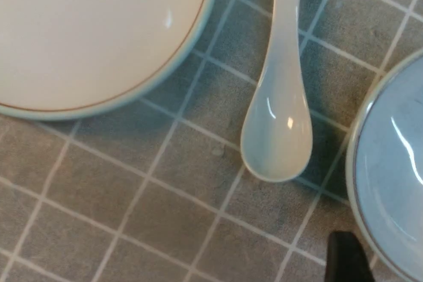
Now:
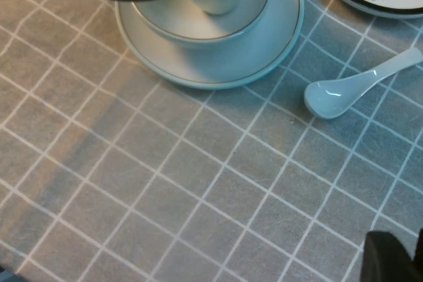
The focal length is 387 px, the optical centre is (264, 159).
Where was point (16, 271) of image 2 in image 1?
out of view
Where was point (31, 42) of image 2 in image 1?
out of view
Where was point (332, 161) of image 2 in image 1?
[289, 210]
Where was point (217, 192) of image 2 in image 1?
[112, 277]
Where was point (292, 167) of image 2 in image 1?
[227, 226]
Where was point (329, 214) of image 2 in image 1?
out of view
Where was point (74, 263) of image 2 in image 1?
out of view
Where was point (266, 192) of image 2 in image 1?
[188, 270]
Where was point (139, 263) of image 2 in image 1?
out of view
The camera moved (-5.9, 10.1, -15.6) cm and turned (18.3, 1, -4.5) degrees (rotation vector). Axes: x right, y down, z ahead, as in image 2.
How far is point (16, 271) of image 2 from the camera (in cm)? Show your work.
In image 1: out of view, so can't triangulate
Estimated depth ≈ 32.2 cm
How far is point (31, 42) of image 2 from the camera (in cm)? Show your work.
In image 1: out of view, so can't triangulate
Estimated depth ≈ 37.6 cm
